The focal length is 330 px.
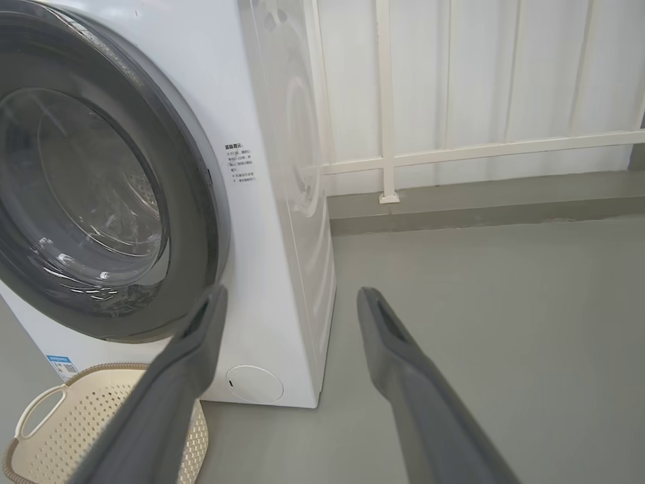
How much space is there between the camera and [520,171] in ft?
3.736

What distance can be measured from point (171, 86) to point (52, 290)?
1.296 feet

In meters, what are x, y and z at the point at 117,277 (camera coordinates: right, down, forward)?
(-0.327, 0.057, 0.492)

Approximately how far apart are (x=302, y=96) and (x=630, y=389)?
695 millimetres

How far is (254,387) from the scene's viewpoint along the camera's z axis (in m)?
0.552

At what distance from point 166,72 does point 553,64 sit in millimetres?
1089

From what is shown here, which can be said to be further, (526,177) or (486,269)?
(526,177)

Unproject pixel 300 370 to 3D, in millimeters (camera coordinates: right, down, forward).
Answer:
(-35, 202, 519)

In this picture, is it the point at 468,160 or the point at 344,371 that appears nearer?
the point at 344,371

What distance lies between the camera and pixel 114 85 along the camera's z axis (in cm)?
31.4

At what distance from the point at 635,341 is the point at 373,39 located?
35.40 inches

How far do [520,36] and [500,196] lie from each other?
44.1 centimetres

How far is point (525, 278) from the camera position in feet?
2.771

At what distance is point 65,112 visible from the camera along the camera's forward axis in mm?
375

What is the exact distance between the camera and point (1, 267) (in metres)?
0.467

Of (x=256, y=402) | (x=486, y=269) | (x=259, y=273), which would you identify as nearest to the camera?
(x=259, y=273)

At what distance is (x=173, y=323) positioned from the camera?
447 mm

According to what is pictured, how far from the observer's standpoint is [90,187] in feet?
1.488

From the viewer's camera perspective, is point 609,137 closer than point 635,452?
No

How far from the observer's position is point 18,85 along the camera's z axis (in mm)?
350

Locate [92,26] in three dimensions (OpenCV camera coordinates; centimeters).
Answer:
(-23.1, -21.8, 29.9)

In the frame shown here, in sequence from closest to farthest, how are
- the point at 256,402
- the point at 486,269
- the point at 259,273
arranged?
the point at 259,273
the point at 256,402
the point at 486,269

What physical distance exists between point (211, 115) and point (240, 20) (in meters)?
0.097
